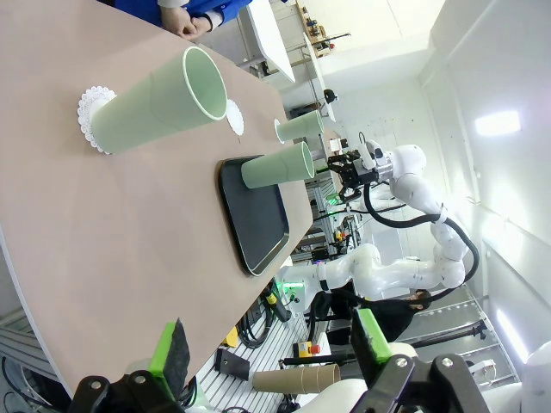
What's the camera's distance to pixel (434, 100)? A rough figure will do. Reply in plain English.
=> Maybe 4.5m.
Taking pixel (77, 220) as the closer one, how much farther is pixel (131, 170)? A rough figure will do. Reply in plain English.
=> Looks like 0.1m.
Based on this photo, what's the distance between pixel (434, 100) and pixel (131, 170)? A rough figure will do. Reply in plain English.
=> Looks like 5.3m.
Is pixel (507, 233) or is pixel (402, 22) the farther one from the camera? Reply in plain English.
=> My answer is pixel (402, 22).
How far does the camera sit from pixel (524, 140)? A rough figure will do. Reply in plain English.
=> Depth: 2.2m.
From the viewpoint of this shot, is pixel (164, 38) under 1m away? True or false?
=> true
Distance of pixel (402, 22) relative to pixel (524, 140)? A rough figure will do. Reply in plain English.
=> Estimated: 3.0m.
